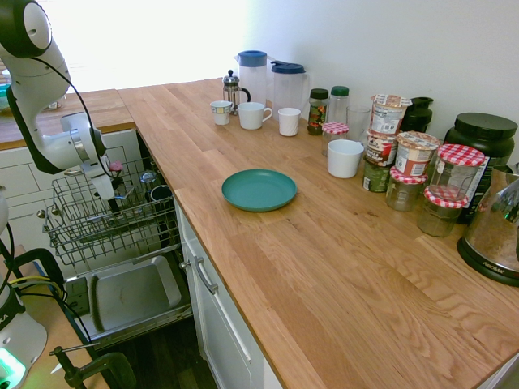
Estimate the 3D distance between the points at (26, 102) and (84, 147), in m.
0.179
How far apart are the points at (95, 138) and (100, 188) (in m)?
0.160
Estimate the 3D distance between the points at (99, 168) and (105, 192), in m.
0.074
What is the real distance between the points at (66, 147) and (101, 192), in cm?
16.7
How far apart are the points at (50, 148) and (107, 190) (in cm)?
19.0
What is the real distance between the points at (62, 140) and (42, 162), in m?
0.075
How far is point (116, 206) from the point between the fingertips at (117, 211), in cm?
3.2
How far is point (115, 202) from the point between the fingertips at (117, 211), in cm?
4.8
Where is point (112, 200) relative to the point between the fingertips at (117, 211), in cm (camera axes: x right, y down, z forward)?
0.0, -4.0, -4.1
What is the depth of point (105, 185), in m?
0.938
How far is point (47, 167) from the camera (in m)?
0.820
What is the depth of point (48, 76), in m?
0.652
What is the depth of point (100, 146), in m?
0.871
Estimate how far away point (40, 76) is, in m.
0.644
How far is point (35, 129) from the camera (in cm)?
74.9
